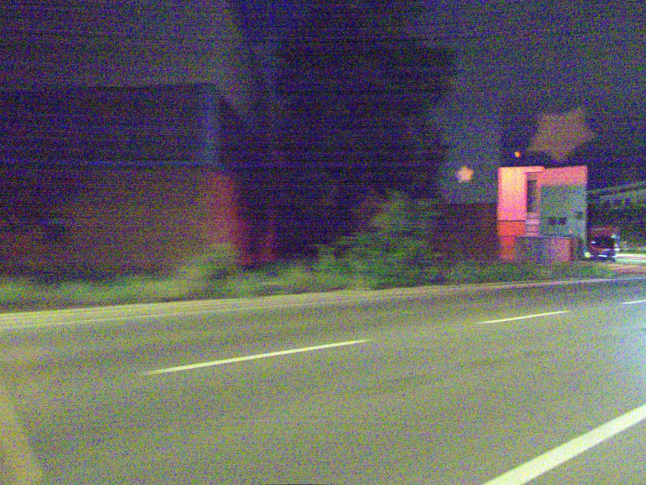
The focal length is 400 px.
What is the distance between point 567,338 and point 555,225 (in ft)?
182

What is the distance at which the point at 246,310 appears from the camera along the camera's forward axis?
7900 millimetres

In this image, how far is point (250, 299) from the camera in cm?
864

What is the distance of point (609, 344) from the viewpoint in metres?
6.22

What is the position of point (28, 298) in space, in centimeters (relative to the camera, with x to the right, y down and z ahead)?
(-545, 99, 705)

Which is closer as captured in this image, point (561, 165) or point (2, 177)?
point (2, 177)

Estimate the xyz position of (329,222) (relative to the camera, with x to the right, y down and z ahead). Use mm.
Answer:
(377, -1215, 24941)

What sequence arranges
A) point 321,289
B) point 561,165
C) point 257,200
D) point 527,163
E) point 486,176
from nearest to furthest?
point 321,289 → point 257,200 → point 486,176 → point 527,163 → point 561,165

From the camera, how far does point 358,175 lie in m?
21.1

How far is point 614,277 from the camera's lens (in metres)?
18.1

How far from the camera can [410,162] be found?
67.8ft

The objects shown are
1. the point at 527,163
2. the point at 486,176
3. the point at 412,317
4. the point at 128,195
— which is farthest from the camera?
the point at 527,163

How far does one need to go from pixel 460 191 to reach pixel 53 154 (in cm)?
2465

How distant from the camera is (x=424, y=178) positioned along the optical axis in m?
22.6

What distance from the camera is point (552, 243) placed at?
35437 mm

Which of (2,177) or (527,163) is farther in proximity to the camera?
(527,163)

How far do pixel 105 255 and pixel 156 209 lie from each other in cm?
265

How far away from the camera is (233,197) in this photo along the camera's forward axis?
59.9 ft

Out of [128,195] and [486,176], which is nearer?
[128,195]

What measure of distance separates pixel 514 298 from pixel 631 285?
7.18 m

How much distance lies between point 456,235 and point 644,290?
15.8m

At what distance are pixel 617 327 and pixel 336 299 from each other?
5.44m

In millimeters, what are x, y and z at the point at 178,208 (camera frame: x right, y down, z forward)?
(-5444, -1236, 14690)
